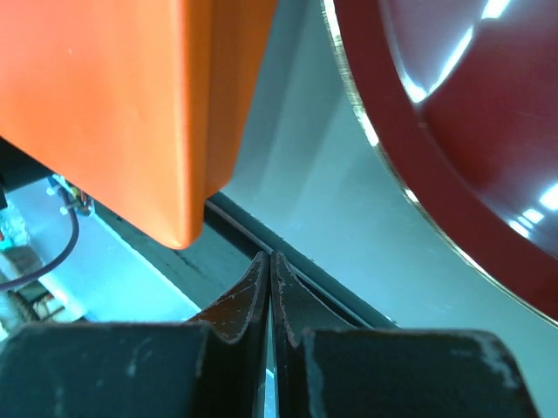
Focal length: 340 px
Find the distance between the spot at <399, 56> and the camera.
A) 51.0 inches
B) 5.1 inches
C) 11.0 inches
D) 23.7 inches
B
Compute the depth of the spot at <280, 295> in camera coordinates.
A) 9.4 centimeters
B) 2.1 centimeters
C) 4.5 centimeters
A
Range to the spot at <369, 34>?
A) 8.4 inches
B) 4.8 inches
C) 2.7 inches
B
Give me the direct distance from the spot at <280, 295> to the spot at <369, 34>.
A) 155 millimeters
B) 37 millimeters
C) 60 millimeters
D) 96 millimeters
D
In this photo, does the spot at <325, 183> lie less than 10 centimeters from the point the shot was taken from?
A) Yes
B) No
B
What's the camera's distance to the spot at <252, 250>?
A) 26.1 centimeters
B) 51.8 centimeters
A
